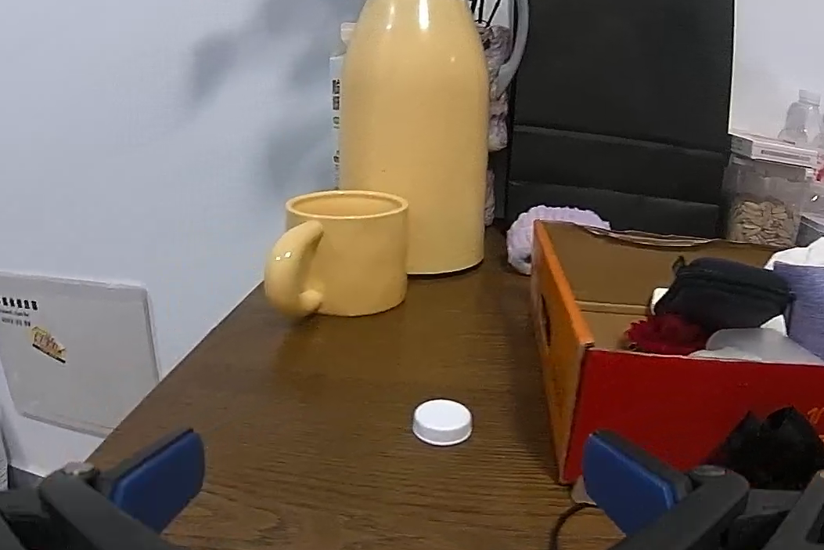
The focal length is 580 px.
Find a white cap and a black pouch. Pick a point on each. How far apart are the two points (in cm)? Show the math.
White cap: pixel (442, 422), depth ≈ 29.0 cm
Black pouch: pixel (720, 291), depth ≈ 29.1 cm
Gap in the image plane ≈ 17.2 cm
Depth gap = 29.1 - 29.0 = 0.1 cm
Total distance = sqrt(gap in the image plane^2 + depth gap^2) = sqrt(17.2^2 + 0.1^2) = 17.2 cm
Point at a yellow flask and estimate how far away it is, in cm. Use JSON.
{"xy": [415, 123], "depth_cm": 47.6}
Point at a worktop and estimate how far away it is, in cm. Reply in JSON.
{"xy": [332, 358], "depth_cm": 37.4}
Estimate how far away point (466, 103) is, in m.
0.49
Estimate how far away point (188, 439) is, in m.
0.13
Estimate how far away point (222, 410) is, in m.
0.31
